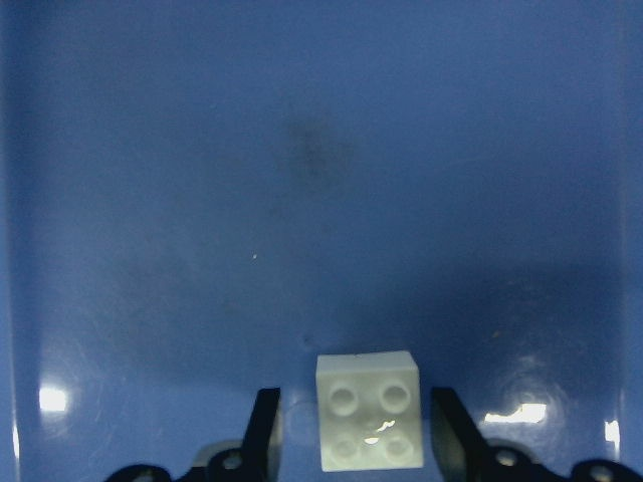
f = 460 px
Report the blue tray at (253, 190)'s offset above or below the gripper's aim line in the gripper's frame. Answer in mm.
Up: 75 millimetres

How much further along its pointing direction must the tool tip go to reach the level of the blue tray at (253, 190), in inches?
0.8 inches

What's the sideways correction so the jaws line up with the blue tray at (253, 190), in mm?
Left: 39 millimetres

